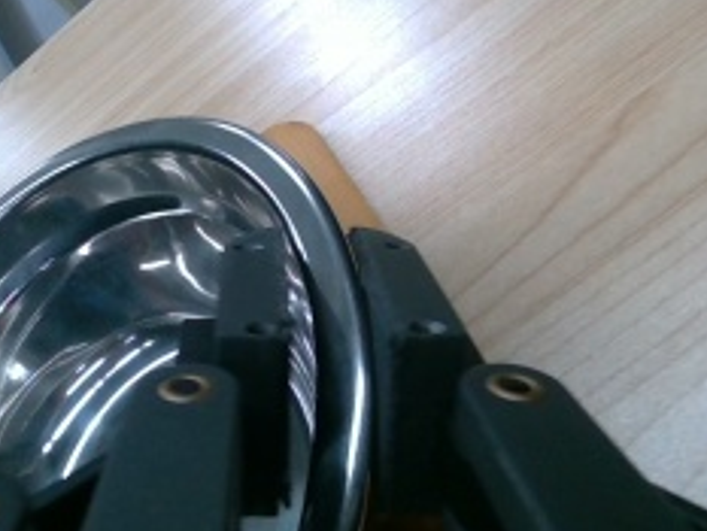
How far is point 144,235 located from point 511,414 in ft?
0.39

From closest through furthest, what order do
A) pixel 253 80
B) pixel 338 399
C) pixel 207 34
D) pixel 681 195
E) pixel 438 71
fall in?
pixel 338 399
pixel 681 195
pixel 438 71
pixel 253 80
pixel 207 34

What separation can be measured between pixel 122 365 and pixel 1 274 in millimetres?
44

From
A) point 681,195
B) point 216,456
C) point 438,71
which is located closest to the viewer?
point 216,456

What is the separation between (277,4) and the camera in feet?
0.74

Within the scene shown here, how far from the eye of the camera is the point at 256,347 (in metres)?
0.08

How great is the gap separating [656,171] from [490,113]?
0.04 meters

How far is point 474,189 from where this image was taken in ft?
0.49

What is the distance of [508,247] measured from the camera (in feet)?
0.46

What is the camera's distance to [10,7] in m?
1.41

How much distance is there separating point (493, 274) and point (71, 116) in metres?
0.20

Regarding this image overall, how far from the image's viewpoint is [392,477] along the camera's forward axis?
0.08 meters

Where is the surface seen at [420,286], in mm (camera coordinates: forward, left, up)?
(93, -9, -3)

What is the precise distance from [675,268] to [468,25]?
87mm

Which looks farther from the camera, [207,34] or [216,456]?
[207,34]

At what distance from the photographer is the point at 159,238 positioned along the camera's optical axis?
0.16 m

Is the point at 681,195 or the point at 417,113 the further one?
the point at 417,113

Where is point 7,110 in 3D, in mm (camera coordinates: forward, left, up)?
(300, 169, 76)

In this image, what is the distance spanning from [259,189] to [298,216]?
16 mm

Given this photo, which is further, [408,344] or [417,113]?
[417,113]

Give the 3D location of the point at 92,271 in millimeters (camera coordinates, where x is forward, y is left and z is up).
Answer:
(168, 69, -2)

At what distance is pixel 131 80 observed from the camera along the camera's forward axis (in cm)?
25.2

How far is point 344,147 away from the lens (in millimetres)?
175
